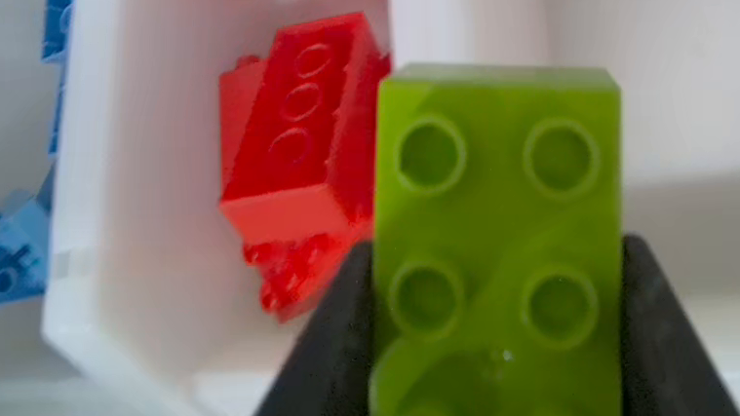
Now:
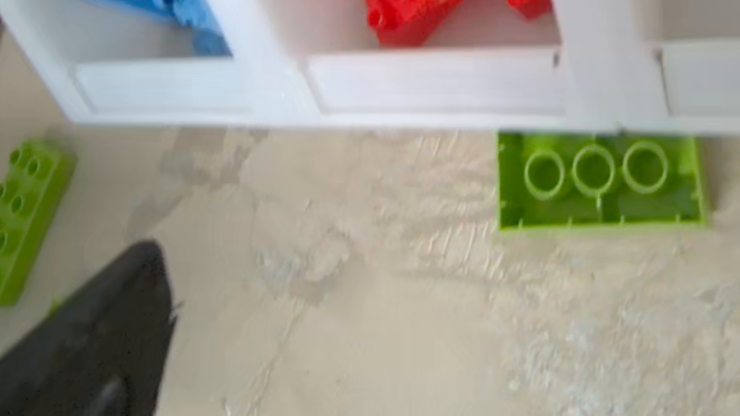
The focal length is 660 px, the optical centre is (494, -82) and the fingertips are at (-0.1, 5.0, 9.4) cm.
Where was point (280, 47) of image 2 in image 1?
[156, 379]
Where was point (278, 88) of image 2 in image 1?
out of view
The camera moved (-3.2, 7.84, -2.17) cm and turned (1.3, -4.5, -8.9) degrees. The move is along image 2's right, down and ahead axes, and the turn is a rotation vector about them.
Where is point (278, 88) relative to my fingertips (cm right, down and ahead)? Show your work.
In image 1: out of view, so can't triangulate
Depth ≈ 23.3 cm
Right of the camera ≈ -7.6 cm
Down from the camera ≈ 5.6 cm
Offset = (right, down, depth) - fingertips = (-7.6, 5.6, 23.3) - (-0.1, 5.0, 9.4) = (-7.5, 0.6, 13.9) cm
Between the fingers? no
